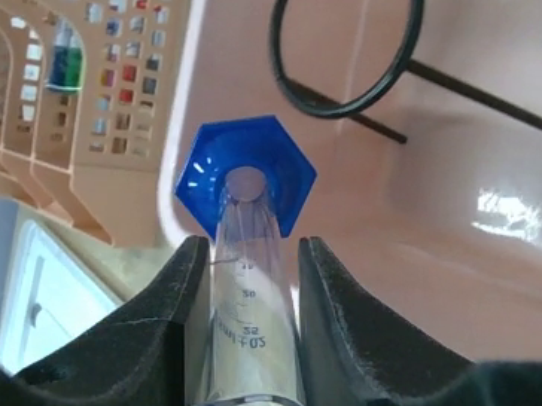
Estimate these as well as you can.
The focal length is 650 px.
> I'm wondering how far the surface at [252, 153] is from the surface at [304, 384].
Straight line: 15.8 cm.
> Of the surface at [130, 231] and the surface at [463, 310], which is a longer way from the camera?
The surface at [130, 231] is more distant.
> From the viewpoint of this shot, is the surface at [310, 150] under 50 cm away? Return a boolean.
true
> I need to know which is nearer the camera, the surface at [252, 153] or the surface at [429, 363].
That would be the surface at [429, 363].
